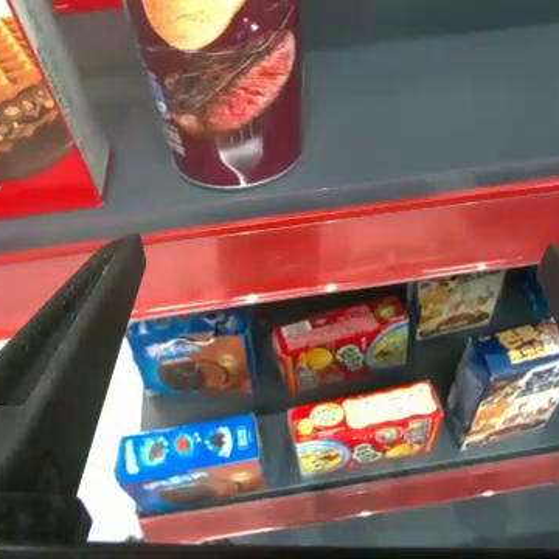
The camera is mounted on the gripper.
1. The orange cake box near <357, 429> is the goal; which way does the maroon chip can near <219, 45> move relative to the camera: farther or closer? Answer in JSON.
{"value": "farther"}
2. Compared with the maroon chip can near <219, 45>, is the orange cake box near <357, 429> further right or left in the photo? Answer in JSON.
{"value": "right"}
3. Which way, up or down in the image, would the orange cake box near <357, 429> have to slide to end up at the maroon chip can near <219, 45>? Answer in JSON.
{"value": "up"}
